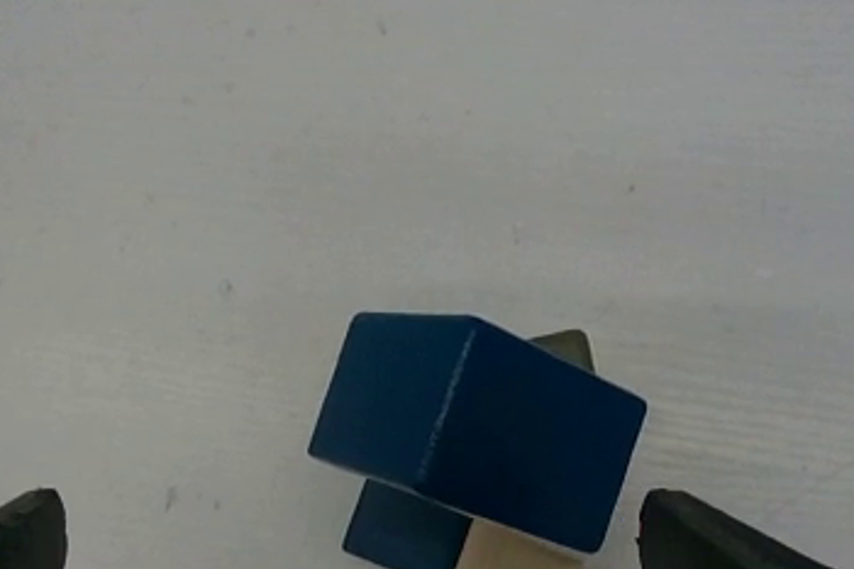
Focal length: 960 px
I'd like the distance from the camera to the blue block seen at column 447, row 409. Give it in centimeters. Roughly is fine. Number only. 15
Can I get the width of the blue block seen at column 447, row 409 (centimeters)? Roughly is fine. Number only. 3
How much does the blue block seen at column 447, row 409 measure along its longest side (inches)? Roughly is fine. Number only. 2
